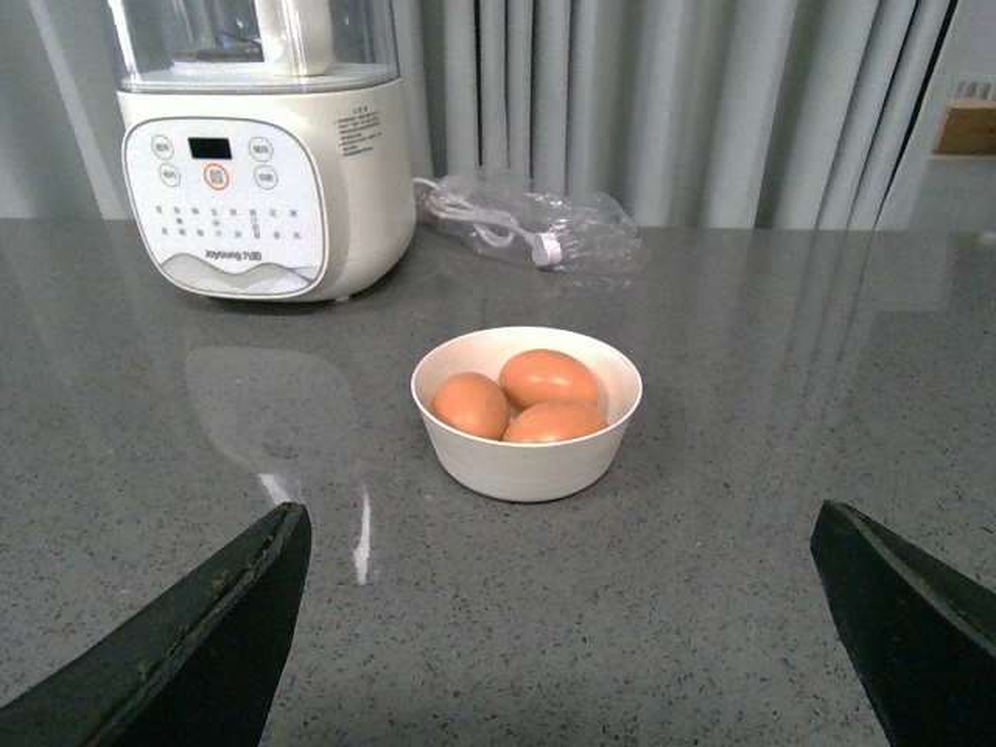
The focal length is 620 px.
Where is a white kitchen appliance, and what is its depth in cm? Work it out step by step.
Pixel: (265, 151)
Opposite edges: (124, 159), (404, 132)
Size in pixels = sqrt((404 - 124)^2 + (159 - 132)^2) = 281 px
Physical size: about 20.9 cm
Depth = focal length * physical size / size in pixels = 620 * 20.9 / 281 = 46.1 cm
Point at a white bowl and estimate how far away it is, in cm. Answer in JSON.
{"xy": [523, 473], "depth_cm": 28.6}
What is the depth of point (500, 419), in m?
0.314
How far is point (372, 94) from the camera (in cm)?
45.6
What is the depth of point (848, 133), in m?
0.655
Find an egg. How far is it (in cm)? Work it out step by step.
Pixel: (469, 403)
Opposite edges: (438, 387), (508, 419)
Size in pixels = sqrt((508 - 438)^2 + (419 - 387)^2) = 77 px
Physical size: about 4.1 cm
Depth = focal length * physical size / size in pixels = 620 * 4.1 / 77 = 33.0 cm
